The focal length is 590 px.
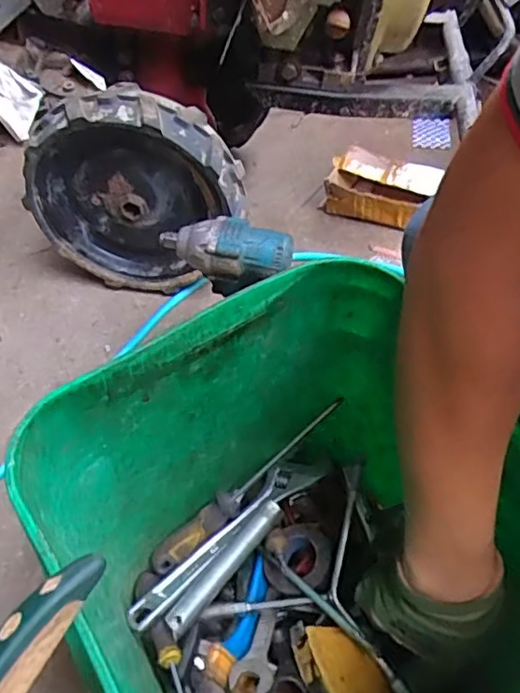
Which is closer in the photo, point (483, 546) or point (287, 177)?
point (483, 546)

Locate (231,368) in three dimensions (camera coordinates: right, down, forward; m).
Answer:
(-0.024, 0.018, 0.475)

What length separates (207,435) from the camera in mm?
522

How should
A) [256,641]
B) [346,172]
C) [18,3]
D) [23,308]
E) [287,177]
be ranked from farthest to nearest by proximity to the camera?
[287,177] > [346,172] > [23,308] > [18,3] > [256,641]

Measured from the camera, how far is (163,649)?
51.9cm

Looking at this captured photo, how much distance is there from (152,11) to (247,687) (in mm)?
759

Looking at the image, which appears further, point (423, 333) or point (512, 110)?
point (423, 333)

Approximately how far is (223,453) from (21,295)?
0.507 metres

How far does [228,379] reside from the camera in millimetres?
482

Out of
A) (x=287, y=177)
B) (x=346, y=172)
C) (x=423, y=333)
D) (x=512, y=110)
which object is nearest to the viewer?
(x=512, y=110)

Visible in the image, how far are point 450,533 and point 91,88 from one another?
1341mm

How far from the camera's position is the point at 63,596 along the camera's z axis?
17.7 centimetres

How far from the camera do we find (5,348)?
829 mm

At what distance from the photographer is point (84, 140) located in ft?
2.309

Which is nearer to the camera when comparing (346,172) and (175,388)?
(175,388)

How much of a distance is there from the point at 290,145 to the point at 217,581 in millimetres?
860

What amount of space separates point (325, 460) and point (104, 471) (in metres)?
0.237

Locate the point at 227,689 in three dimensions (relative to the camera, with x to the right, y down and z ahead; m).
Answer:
(-0.027, 0.282, 0.493)

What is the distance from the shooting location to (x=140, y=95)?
2.223ft

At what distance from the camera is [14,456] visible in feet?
1.135

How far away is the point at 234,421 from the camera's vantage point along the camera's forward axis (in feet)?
1.752

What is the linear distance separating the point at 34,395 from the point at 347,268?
0.525 meters

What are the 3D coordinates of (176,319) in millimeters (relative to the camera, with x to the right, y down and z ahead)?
(-126, -41, 868)
